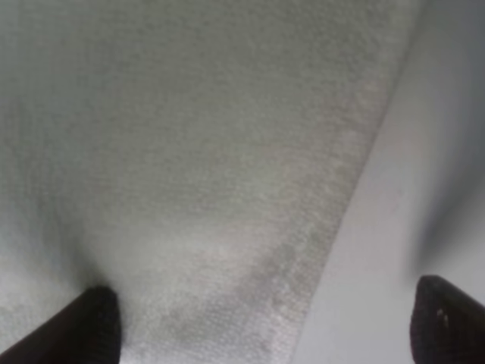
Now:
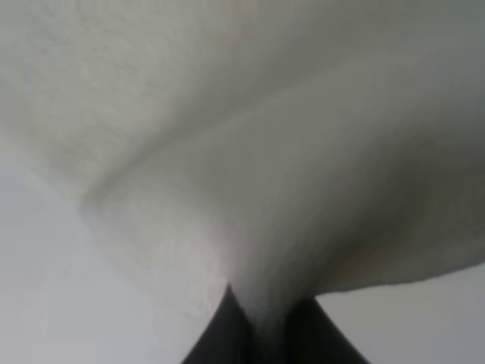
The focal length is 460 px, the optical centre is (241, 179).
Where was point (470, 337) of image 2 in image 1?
out of view
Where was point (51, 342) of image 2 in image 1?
out of view
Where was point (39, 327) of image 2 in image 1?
out of view
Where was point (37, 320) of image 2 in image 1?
out of view
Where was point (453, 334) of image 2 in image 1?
out of view
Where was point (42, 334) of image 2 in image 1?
out of view
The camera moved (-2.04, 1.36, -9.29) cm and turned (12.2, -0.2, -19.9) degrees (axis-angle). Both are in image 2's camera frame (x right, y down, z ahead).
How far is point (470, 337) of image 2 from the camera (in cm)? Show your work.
Match in image 1: out of view, so can't triangulate
Depth by eye ≈ 18.8 cm
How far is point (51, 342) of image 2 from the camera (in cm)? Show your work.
Match in image 1: out of view, so can't triangulate
Depth by eye ≈ 20.7 cm
